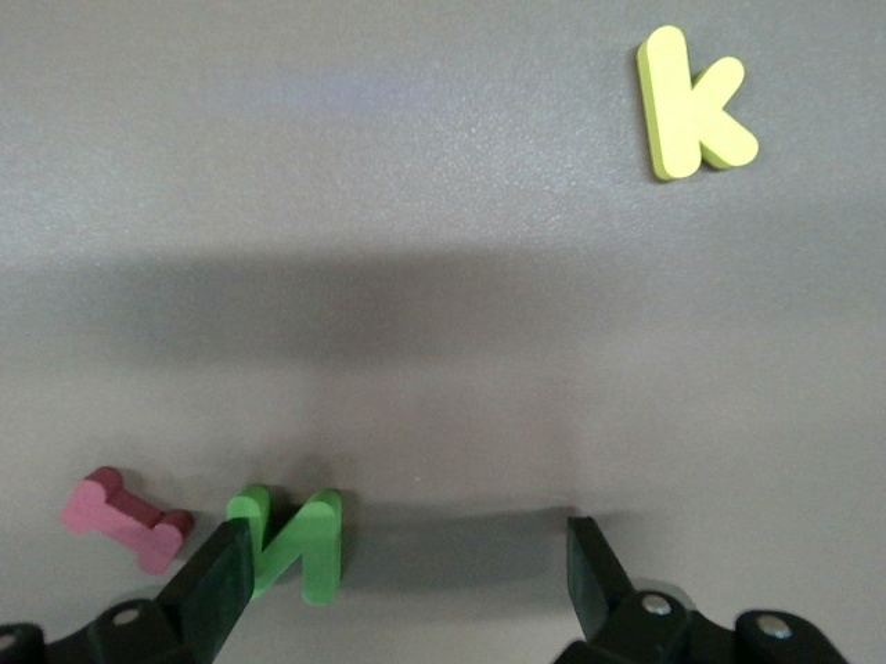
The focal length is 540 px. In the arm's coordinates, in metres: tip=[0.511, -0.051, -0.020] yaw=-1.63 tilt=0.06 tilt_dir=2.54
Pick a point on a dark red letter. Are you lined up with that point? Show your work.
Dark red letter: at (126, 519)
Going straight down, the gripper lands at: (410, 529)
Offset right in the picture ≈ -0.075 m
Offset up in the picture ≈ 0.014 m
Picture right, in the arm's axes = (cos(yaw), sin(yaw)) = (cos(-1.63), sin(-1.63)) = (-0.059, -0.998)
Picture up, in the arm's axes = (-sin(yaw), cos(yaw)) = (0.998, -0.059)
Move = offset right * picture right + offset up * picture up = -0.075 * (-0.059, -0.998) + 0.014 * (0.998, -0.059) = (0.018, 0.074) m
New position = tip + move = (0.511, -0.051) + (0.018, 0.074) = (0.529, 0.023) m
Distance to move = sqrt(0.018^2 + 0.074^2) = 0.076 m
Lined up (within 0.02 m)? 0.076 >= 0.02, so no
